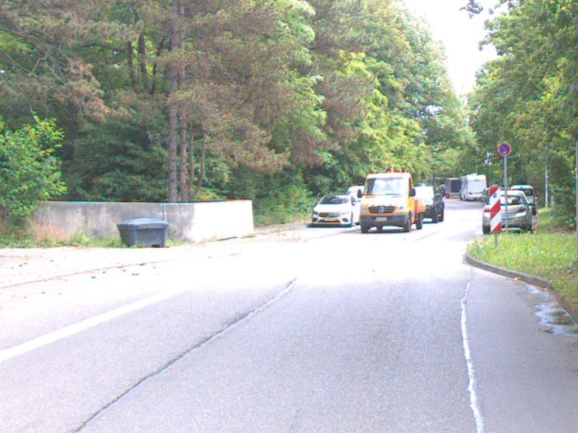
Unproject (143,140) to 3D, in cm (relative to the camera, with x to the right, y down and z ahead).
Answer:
(-532, -272, 4274)

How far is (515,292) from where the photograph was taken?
17.1 metres

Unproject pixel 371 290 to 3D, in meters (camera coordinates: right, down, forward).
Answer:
(1.30, 1.09, 17.66)

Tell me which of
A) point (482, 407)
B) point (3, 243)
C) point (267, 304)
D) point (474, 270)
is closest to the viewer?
point (482, 407)

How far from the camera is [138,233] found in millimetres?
28566

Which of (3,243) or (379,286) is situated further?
(3,243)

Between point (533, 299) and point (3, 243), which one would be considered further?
point (3, 243)

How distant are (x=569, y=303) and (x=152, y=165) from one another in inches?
1132

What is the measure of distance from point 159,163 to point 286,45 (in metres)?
7.02

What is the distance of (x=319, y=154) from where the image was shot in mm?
52966

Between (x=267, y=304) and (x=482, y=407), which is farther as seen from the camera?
(x=267, y=304)

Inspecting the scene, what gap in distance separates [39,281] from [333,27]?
1365 inches

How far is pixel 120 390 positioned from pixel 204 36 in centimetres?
3178

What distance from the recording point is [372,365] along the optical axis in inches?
397

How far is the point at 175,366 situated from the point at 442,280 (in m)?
9.78

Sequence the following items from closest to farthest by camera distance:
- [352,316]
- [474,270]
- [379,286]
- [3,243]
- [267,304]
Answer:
[352,316] < [267,304] < [379,286] < [474,270] < [3,243]

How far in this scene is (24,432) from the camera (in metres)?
7.46

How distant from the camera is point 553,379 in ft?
31.0

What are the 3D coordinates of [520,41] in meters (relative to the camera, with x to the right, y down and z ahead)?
(7.21, -5.21, 34.87)

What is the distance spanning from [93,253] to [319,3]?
82.5ft

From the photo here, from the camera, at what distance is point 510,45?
114ft

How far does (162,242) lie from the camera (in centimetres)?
2898

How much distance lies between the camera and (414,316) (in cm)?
1396
